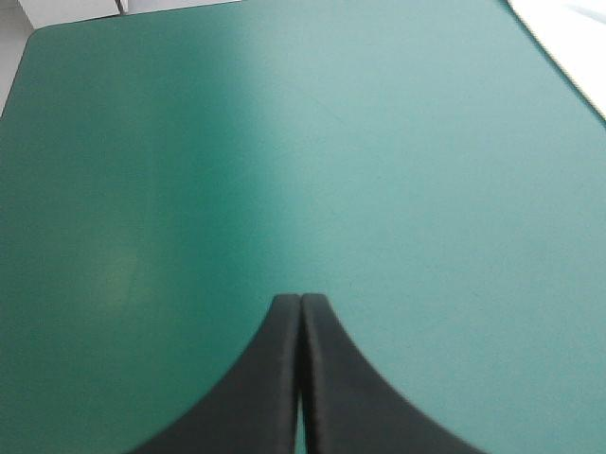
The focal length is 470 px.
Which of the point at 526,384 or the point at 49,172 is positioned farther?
the point at 49,172

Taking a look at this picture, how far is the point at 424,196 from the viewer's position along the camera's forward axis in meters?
0.485

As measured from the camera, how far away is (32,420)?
0.375 meters

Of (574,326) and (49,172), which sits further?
(49,172)

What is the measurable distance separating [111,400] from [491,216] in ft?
1.252

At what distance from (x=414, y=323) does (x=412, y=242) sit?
83mm

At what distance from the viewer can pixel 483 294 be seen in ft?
1.372

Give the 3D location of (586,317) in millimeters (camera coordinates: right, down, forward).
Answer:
(244, 97, 401)

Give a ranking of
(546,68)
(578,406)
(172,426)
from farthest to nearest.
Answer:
(546,68) → (578,406) → (172,426)

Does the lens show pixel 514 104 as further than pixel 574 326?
Yes

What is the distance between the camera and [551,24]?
63.9 centimetres

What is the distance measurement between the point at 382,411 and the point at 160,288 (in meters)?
0.399

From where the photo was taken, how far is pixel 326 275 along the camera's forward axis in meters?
0.437

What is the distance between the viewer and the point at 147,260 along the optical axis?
457mm

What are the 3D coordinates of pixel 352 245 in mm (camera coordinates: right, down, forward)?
(52, 41, 455)

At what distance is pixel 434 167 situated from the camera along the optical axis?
50.8 cm

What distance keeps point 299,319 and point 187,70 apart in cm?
59.0

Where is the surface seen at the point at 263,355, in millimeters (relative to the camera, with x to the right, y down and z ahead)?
(-7, 28, 86)

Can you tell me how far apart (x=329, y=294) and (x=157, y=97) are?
1.147 ft

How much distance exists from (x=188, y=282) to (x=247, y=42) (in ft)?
1.237

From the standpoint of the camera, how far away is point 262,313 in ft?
1.371

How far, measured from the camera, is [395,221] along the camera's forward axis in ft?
1.537

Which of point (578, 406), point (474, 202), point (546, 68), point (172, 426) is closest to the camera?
point (172, 426)
